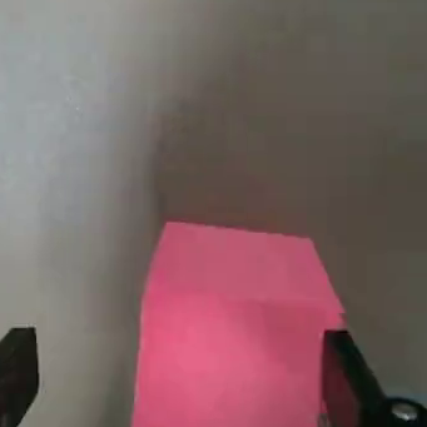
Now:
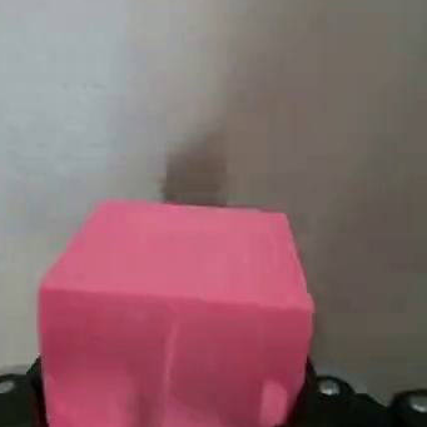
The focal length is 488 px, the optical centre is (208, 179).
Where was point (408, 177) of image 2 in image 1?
[336, 223]
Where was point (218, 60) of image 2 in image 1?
[164, 119]
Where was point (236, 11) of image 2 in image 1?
[180, 77]
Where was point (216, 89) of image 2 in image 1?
[162, 145]
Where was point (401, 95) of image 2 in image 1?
[327, 152]
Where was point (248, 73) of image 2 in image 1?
[192, 131]
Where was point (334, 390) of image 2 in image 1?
on the gripper
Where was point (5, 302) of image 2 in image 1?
out of view
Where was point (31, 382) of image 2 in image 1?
on the gripper
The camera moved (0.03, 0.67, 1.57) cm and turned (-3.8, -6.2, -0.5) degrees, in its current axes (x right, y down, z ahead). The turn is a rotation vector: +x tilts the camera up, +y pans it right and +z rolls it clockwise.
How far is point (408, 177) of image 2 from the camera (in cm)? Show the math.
In image 1: (336, 223)
Lens distortion: small
Without the rotation = (336, 223) rotated by (3.8, 6.2, 0.5) degrees = (393, 193)
Shift in y = 193 - 177 = 16 px
Pixels from centre = 193 - 179 = 14 px
Depth = (focal length * move down - pixels from centre * move ahead) / shift = (488 * 0.67 - 14 * 1.57) / 16 = (326.96 - 21.98) / 16 = 304.98 / 16 = 19.1 cm
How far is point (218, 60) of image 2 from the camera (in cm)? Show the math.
In image 1: (164, 119)
Lens distortion: small
Without the rotation = (164, 119) rotated by (3.8, 6.2, 0.5) degrees = (217, 86)
Shift in y = 86 - 60 = 26 px
Pixels from centre = 86 - 179 = -93 px
Depth = (focal length * move down - pixels from centre * move ahead) / shift = (488 * 0.67 - (-93) * 1.57) / 26 = (326.96 - (-146.01)) / 26 = 472.97 / 26 = 18.2 cm
